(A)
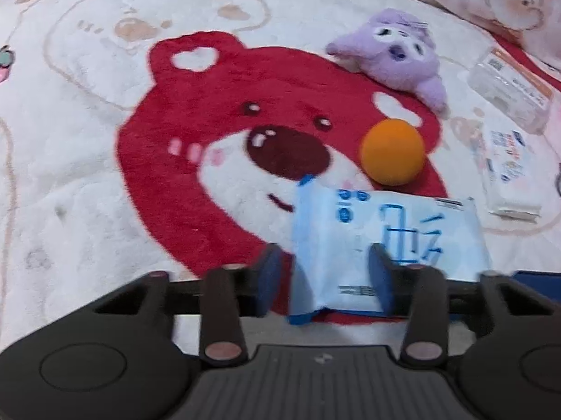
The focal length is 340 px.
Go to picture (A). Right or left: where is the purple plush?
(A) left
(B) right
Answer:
(B) right
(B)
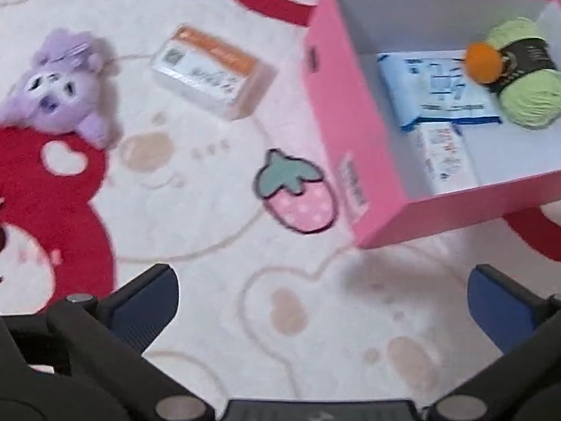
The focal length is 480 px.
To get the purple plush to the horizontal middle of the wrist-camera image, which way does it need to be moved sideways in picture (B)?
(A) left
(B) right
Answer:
(B) right
